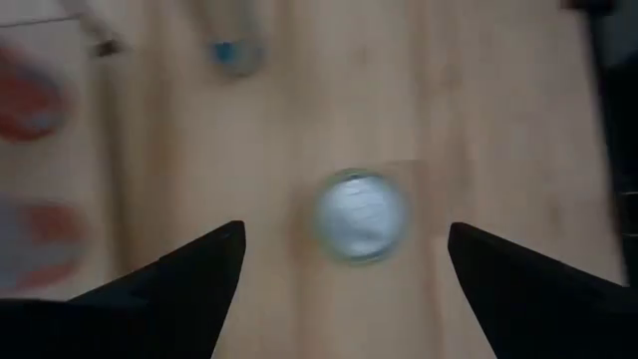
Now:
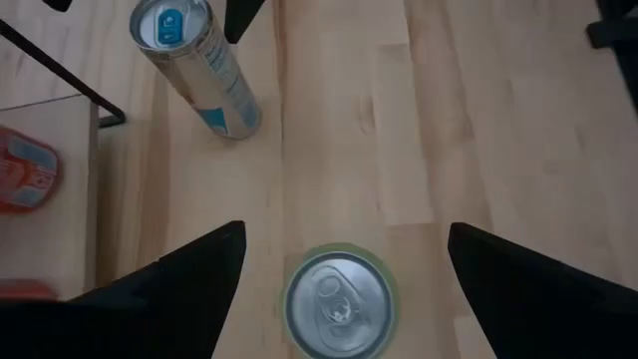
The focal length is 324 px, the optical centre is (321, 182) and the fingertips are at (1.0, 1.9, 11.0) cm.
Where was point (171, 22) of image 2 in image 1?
out of view
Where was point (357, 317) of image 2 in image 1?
[372, 224]
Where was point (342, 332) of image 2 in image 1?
[361, 236]
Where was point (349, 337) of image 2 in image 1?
[366, 240]
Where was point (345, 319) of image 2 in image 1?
[363, 227]
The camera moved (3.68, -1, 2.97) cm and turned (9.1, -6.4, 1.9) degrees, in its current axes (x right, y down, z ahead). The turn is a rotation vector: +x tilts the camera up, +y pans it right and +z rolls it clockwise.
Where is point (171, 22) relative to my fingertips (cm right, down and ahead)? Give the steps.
In image 1: out of view, so can't triangulate
Estimated depth ≈ 19.8 cm
Right of the camera = (x − centre x) × depth / focal length = (171 − 321) × 19.8 / 324 = -9.2 cm
Down from the camera = (y − centre y) × depth / focal length = (22 − 182) × 19.8 / 324 = -9.8 cm
From the fingertips = (right, down, depth) − fingertips = (-9.2, -9.8, 19.8) − (1.0, 1.9, 11.0) = (-10.2, -11.7, 8.8) cm
Between the fingers? no
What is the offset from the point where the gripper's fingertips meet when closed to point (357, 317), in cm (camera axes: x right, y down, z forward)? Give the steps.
In image 1: (372, 224)
Lens distortion: small
With the camera's turn undone = (372, 224) rotated by (-9.1, 6.4, -1.9) degrees = (415, 277)
Parallax in x = 415 − 357 = 58 px
Pixels from centre = 415 − 321 = 94 px
Depth = (focal length × move right − pixels from centre × move ahead) / parallax = (324 × 3.68 − 94 × 2.97) / 58 = (1192.32 − 279.18) / 58 = 913.14 / 58 = 15.7 cm
Right of the camera = (x − centre x) × depth / focal length = (357 − 321) × 15.7 / 324 = 1.7 cm
Down from the camera = (y − centre y) × depth / focal length = (317 − 182) × 15.7 / 324 = 6.5 cm
From the fingertips = (right, down, depth) − fingertips = (1.7, 6.5, 15.7) − (1.0, 1.9, 11.0) = (0.7, 4.6, 4.7) cm
Between the fingers? no
